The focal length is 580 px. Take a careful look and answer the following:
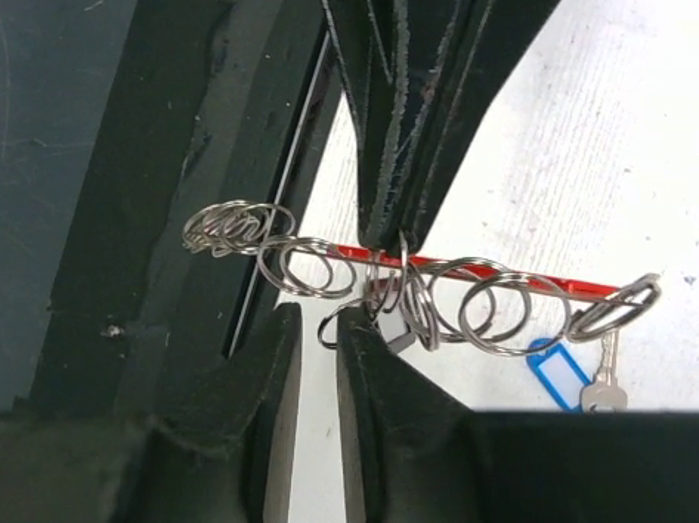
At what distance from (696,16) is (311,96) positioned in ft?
0.737

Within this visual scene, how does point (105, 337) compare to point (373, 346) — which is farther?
point (105, 337)

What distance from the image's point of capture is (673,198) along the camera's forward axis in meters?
0.325

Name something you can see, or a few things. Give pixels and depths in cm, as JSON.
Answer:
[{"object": "blue-tagged key", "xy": [554, 375], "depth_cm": 33.4}]

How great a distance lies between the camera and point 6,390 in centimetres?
40.2

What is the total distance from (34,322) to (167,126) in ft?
0.547

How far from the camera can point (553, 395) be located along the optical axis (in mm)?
333

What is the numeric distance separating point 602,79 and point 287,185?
7.72 inches

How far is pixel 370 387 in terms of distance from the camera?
0.090m

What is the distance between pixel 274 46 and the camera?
37.0cm

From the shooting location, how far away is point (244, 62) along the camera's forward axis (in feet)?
1.225

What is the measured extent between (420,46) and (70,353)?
365mm

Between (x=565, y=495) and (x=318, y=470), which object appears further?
(x=318, y=470)

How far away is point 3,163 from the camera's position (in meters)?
0.405

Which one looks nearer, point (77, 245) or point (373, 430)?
point (373, 430)

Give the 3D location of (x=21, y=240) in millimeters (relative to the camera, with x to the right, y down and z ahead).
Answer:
(-232, -15, 402)

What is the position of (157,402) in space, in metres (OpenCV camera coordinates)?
(-0.127, 0.093, 0.381)

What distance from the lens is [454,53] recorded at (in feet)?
0.361
